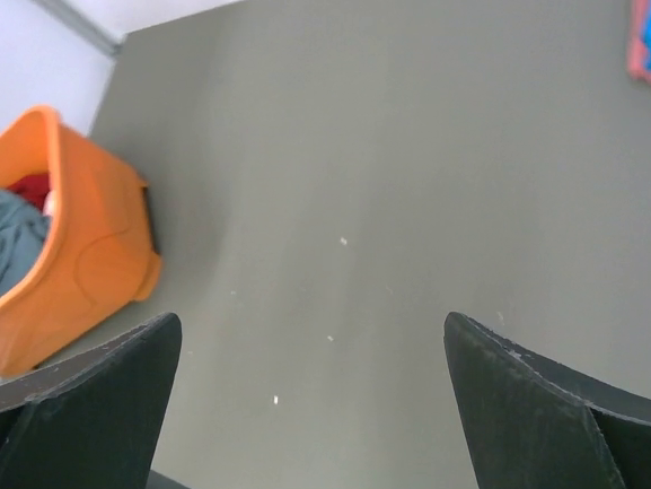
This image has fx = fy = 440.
(1) Which has the lower depth value, the basket at pixel (79,225) or the point at (501,288)?
Solution: point at (501,288)
(2) The point at (46,302) vs the point at (9,487), which is nearer the lens?
Solution: point at (9,487)
(3) How far does the point at (432,139) lie from the point of view of this shot (meters)? Roughly is fine. Digits only.
Solution: 0.48
(4) From the camera, how far is the point at (438,261) (meters)? Roughly is fine. Digits only.
Solution: 0.43
(5) camera to the point at (49,404) distance pls
Use meters. Roughly is fine. Digits only.
Solution: 0.07
